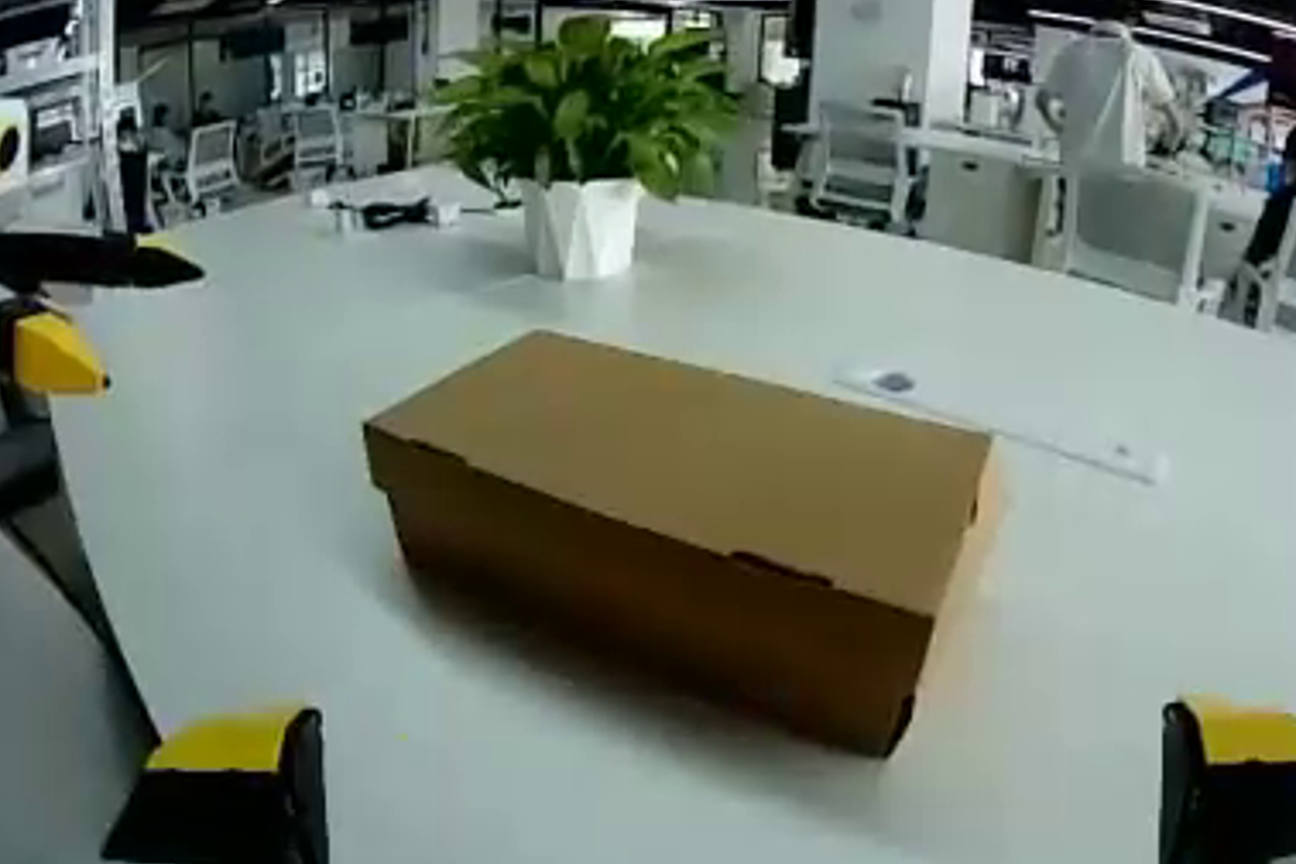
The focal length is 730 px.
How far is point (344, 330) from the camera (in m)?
0.71
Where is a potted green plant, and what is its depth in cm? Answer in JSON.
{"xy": [588, 118], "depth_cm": 76.3}
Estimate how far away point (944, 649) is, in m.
0.35
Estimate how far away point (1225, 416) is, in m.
0.62
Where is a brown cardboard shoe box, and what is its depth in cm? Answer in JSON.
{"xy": [762, 540], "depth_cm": 28.2}
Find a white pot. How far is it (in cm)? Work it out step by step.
Position in the image: (581, 224)
Edges: (527, 232), (634, 228)
Apparent span = √((634 - 527)² + (232 - 228)²) = 107 px
Actual span ≈ 13.4 cm
Distance = focal length × actual span / apparent span = 730 × 13.4 / 107 = 91.4 cm
